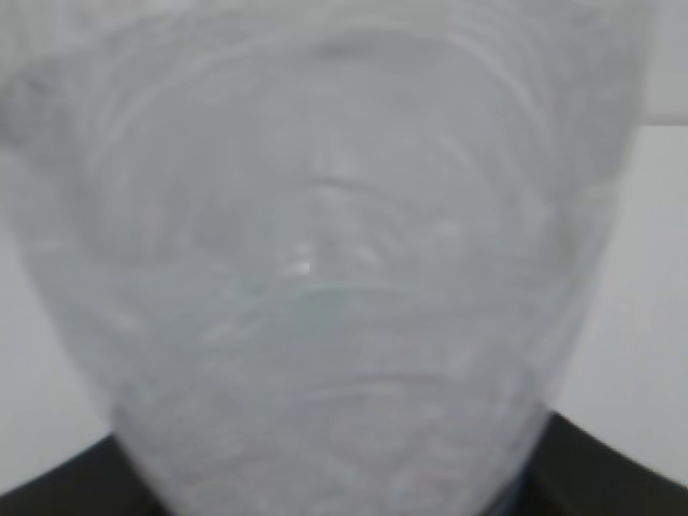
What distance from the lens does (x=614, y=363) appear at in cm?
27.1

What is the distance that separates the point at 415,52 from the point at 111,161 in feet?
0.710

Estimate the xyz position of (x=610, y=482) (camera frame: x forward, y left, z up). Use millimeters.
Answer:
(64, -32, -29)

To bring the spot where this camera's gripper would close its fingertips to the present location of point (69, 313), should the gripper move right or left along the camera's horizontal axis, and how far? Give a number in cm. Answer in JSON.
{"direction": "left", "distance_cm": 13.2}

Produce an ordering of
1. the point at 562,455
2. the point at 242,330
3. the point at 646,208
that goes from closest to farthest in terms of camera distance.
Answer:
the point at 562,455 < the point at 242,330 < the point at 646,208

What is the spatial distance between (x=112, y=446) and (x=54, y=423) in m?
0.237

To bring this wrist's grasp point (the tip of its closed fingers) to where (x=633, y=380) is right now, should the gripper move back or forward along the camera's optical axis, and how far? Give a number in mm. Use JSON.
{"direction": "forward", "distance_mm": 141}

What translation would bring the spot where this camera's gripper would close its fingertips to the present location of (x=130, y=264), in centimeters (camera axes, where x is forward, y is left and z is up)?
(14.9, 10.9, 1.2)

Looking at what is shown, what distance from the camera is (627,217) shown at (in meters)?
0.357

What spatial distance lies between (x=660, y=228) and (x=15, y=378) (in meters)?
0.401

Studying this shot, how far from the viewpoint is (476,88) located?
0.351 meters

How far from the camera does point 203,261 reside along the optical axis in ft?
0.885

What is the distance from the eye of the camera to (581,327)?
290 millimetres

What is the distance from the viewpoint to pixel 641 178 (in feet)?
1.281

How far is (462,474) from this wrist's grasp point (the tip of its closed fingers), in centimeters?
3.8

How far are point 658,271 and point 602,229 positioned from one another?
1.74 inches

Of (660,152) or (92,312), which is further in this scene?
(660,152)

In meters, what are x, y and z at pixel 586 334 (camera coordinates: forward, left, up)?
(0.286, -0.129, -0.052)

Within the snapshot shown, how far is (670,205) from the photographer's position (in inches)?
14.32

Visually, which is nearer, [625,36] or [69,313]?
[69,313]

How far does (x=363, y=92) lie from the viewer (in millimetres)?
352

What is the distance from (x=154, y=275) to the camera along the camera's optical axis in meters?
0.263

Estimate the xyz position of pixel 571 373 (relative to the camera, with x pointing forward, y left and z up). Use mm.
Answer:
(268, -114, -68)

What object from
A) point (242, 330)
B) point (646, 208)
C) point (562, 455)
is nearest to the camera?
point (562, 455)

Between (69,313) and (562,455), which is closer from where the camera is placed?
(562,455)

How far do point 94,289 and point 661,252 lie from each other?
328 millimetres

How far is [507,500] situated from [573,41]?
37.7 centimetres
